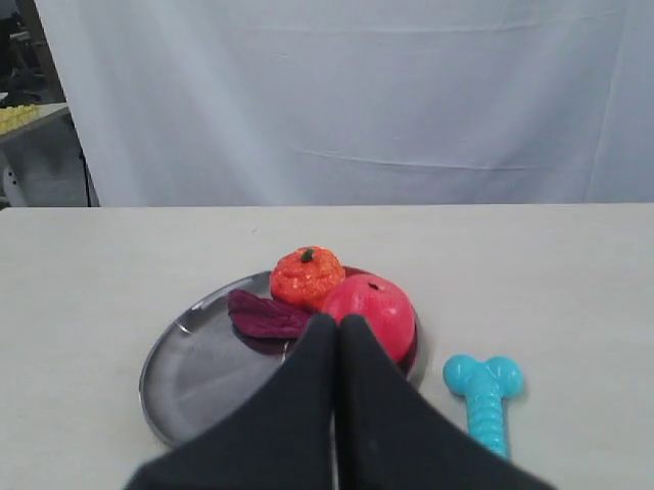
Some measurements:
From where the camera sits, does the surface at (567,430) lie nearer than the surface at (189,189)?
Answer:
Yes.
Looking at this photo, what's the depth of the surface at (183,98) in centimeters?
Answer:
89.1 centimeters.
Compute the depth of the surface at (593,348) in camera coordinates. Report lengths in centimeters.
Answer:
42.2 centimeters.
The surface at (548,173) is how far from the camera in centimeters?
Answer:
89.1 centimeters.
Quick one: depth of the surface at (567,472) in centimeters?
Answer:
33.3 centimeters.
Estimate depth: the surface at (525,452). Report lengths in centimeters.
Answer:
35.1 centimeters.
